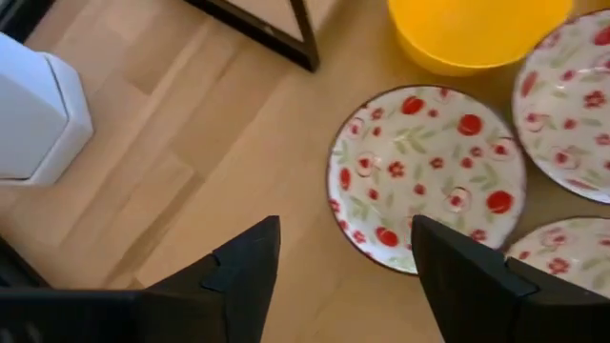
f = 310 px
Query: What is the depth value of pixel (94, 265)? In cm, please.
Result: It's about 28.8 cm away.
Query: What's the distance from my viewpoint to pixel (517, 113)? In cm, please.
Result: I'd say 22.4 cm.
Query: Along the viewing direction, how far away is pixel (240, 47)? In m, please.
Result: 0.281 m, roughly.
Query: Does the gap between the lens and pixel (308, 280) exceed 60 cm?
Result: no
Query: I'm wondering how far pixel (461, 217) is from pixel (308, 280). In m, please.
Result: About 0.138 m apart.
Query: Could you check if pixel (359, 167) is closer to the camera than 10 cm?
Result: no
